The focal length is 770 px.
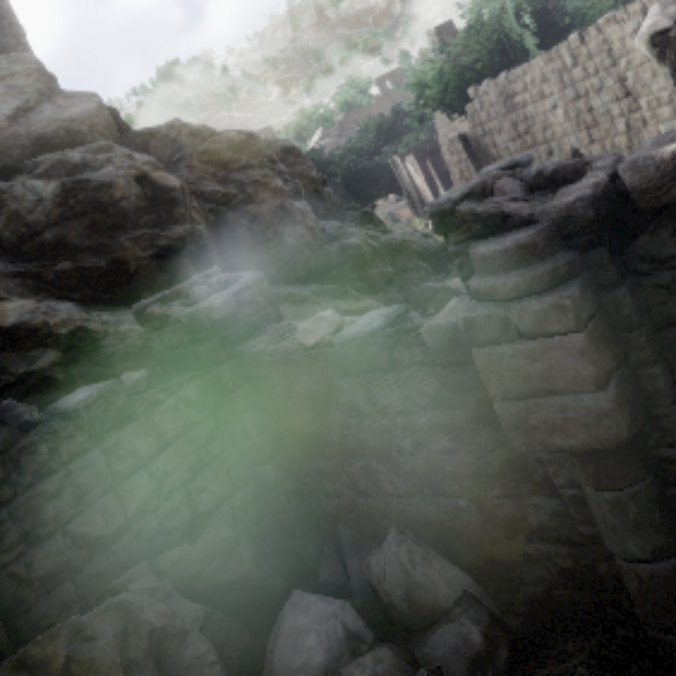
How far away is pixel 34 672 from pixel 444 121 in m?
49.0

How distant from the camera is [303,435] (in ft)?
31.8

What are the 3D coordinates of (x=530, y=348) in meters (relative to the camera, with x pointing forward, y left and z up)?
(6.31, -1.48, -0.03)

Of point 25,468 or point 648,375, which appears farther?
point 25,468

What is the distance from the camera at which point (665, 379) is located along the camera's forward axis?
646 centimetres

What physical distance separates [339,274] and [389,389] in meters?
12.7

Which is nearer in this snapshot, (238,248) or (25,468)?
(25,468)

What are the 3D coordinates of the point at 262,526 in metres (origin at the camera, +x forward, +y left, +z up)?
(10.04, 0.97, -2.20)

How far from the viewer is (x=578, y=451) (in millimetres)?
6673

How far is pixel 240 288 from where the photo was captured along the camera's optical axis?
1004 cm

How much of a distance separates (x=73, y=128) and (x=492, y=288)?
13.0 metres

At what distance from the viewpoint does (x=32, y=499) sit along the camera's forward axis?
26.1ft

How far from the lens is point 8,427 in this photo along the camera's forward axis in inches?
309

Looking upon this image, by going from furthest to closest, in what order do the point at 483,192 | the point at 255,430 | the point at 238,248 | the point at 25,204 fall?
the point at 238,248 → the point at 25,204 → the point at 255,430 → the point at 483,192

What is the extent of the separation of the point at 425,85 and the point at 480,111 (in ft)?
26.9

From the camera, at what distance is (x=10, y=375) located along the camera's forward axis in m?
10.7

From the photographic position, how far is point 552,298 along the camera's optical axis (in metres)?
6.04

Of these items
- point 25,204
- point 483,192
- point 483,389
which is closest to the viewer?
point 483,192

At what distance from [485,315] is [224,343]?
4.18 m

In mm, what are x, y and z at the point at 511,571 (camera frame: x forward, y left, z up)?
(8612, -1690, -2229)

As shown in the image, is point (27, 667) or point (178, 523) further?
point (178, 523)

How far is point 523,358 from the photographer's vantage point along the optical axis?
639 centimetres

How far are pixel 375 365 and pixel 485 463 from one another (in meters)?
1.41
